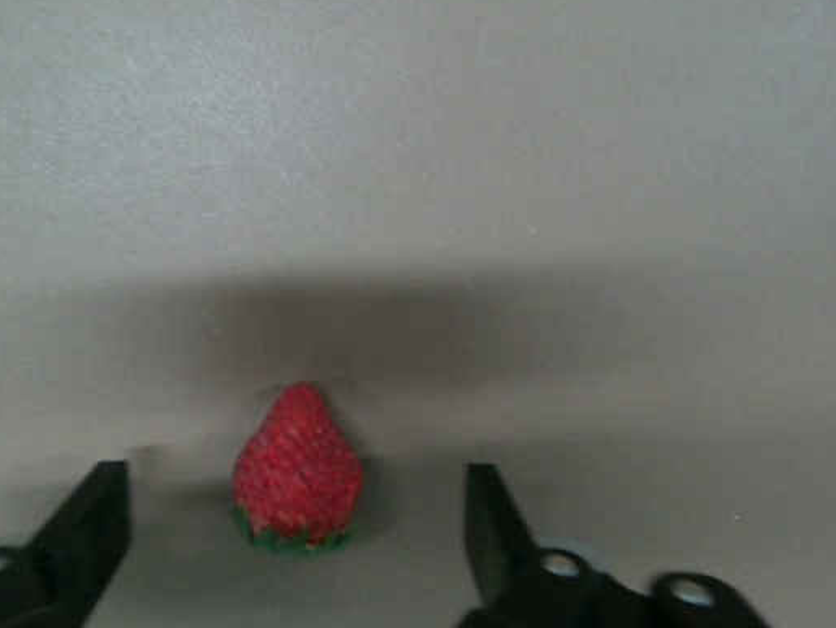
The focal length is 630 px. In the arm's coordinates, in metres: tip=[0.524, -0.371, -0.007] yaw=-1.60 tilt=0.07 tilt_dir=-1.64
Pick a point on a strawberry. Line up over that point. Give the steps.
Strawberry: at (296, 472)
Where the gripper would land: (297, 482)
Error right in the image ≈ 0.001 m
Error up in the image ≈ 0.011 m
Image right, in the arm's axes = (cos(yaw), sin(yaw)) = (cos(-1.60), sin(-1.60)) = (-0.029, -1.000)
Image up, in the arm's axes = (-sin(yaw), cos(yaw)) = (1.000, -0.029)
Move = error right * image right + error up * image up = 0.001 * (-0.029, -1.000) + 0.011 * (1.000, -0.029) = (0.011, -0.001) m
Target = tip + move = (0.524, -0.371) + (0.011, -0.001) = (0.535, -0.372) m
Length of the move = sqrt(0.011^2 + (-0.001)^2) = 0.011 m
Lined up already (within 0.02 m)? 0.011 < 0.02, so yes
